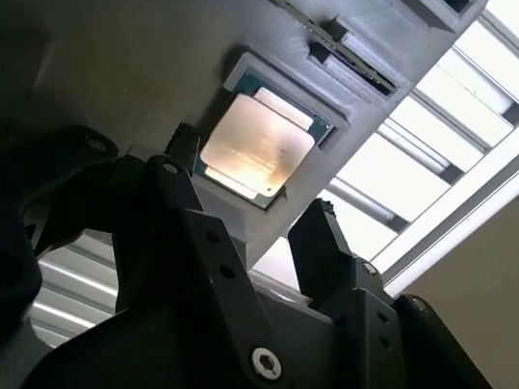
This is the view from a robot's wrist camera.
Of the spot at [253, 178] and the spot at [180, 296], the spot at [253, 178] is lower.
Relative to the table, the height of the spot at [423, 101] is 0 centimetres.
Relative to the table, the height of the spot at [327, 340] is 12 centimetres.
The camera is 17 centimetres above the table.
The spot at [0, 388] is 14 centimetres above the table.
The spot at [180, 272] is 11 centimetres above the table.
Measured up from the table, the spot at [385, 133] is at 0 centimetres.
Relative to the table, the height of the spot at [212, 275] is 12 centimetres.
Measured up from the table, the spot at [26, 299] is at 13 centimetres.
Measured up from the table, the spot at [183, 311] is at 12 centimetres.
